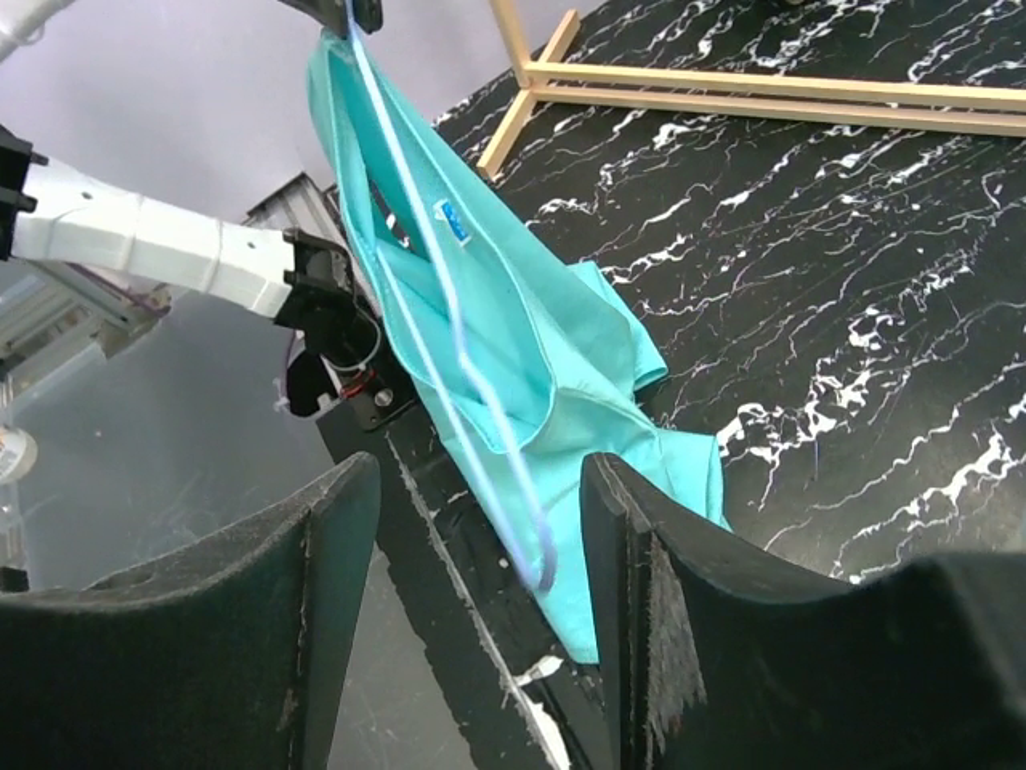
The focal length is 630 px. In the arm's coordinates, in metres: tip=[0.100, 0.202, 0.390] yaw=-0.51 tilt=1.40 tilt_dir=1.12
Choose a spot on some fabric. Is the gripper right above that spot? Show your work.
Fabric: at (565, 353)
Going straight down, the gripper lands at: (664, 647)
Gap right in the picture: about -0.016 m
Gap up in the picture: about 0.138 m
Picture right, in the arm's axes = (cos(yaw), sin(yaw)) = (cos(-0.51), sin(-0.51)) = (0.873, -0.488)
Picture up, in the arm's axes = (-sin(yaw), cos(yaw)) = (0.488, 0.873)
Move = gap right * picture right + gap up * picture up = -0.016 * (0.873, -0.488) + 0.138 * (0.488, 0.873) = (0.053, 0.128) m
New position = tip + move = (0.100, 0.202) + (0.053, 0.128) = (0.153, 0.330) m
Length of the move = sqrt(0.053^2 + 0.128^2) = 0.139 m
Lined up (within 0.02 m)? 0.139 >= 0.02, so no
